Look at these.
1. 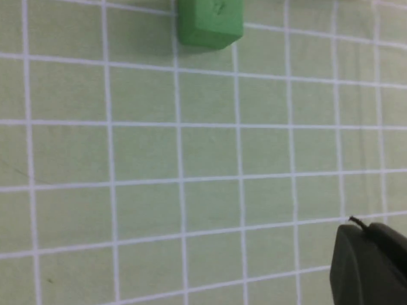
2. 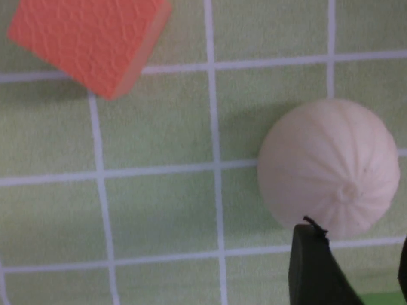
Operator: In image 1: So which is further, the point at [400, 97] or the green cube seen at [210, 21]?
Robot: point at [400, 97]
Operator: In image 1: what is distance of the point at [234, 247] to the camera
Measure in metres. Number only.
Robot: 0.301
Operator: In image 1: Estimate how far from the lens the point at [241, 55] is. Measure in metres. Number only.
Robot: 0.310
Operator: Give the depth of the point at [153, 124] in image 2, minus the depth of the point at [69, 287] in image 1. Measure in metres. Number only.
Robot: -0.106
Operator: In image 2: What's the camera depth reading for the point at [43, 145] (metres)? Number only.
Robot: 0.150
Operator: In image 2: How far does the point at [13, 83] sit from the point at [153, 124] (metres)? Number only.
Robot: 0.053
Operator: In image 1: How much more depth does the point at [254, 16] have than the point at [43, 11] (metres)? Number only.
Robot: 0.059
